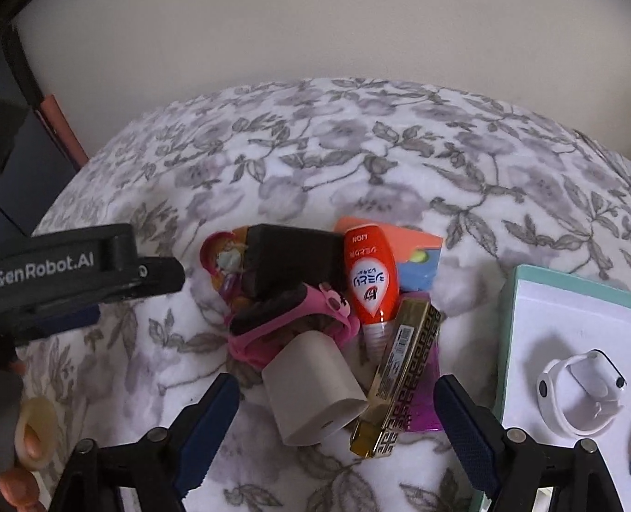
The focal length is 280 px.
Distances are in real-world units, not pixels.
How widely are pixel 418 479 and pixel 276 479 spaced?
0.247 ft

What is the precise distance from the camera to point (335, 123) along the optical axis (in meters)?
0.305

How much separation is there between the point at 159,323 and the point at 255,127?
270 millimetres

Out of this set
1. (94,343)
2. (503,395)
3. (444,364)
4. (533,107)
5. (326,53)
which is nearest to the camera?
(503,395)

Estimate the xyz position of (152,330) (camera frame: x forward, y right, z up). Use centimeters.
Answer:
(18.8, -12.7, -5.3)

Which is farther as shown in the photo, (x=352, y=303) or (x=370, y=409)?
(x=352, y=303)

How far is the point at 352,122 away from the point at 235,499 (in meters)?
0.356

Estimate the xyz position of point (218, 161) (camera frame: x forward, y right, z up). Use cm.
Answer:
(30.3, -11.1, 11.1)

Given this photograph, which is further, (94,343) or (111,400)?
(94,343)

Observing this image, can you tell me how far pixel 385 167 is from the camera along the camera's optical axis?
23.1 cm

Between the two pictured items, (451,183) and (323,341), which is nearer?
(323,341)

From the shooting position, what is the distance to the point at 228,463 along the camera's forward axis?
0.124 m

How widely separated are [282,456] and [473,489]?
10.6cm

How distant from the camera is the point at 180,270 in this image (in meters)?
0.134

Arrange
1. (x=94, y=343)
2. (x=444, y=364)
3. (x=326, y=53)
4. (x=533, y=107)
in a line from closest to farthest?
(x=444, y=364) < (x=94, y=343) < (x=533, y=107) < (x=326, y=53)

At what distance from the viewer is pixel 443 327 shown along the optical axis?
148mm

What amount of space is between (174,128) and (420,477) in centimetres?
57.8

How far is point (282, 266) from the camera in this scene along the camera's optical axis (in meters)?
0.141

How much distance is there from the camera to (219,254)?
0.176 m

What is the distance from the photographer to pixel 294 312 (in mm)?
123

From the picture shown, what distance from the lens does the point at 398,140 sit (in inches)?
10.33

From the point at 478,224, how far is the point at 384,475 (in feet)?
0.587

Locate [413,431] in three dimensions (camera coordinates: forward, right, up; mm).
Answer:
(114, 48, -85)
